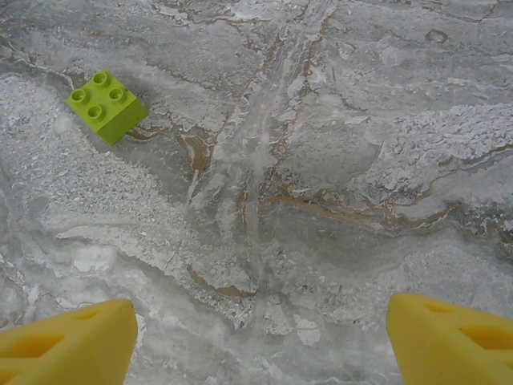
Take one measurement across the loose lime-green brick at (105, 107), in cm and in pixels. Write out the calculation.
Real span ≈ 3.1 cm
Opposite edges: (87, 125), (126, 87)
Span in the image = √((126 - 87)² + (125 - 87)²) = 54 px
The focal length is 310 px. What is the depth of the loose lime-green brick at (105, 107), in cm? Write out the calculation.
Distance from the camera = focal length · real span / span in the image = 310 · 3.1 / 54 = 17.8 cm
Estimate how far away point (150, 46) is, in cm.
21.8
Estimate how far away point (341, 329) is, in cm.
16.1
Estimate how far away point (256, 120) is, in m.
0.198
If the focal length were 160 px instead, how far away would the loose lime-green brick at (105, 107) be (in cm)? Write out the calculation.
Distance from the camera = focal length · real span / span in the image = 160 · 3.1 / 54 = 9.2 cm
